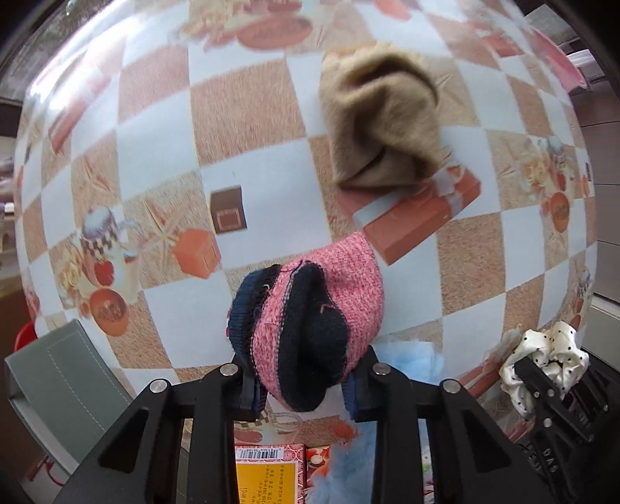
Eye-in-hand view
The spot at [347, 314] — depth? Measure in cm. 8.0
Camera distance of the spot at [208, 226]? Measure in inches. 5.1
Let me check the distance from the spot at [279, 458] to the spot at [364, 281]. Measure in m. 0.169
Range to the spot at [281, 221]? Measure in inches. 5.1
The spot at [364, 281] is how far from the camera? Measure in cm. 8.8
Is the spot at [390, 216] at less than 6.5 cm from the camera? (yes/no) No
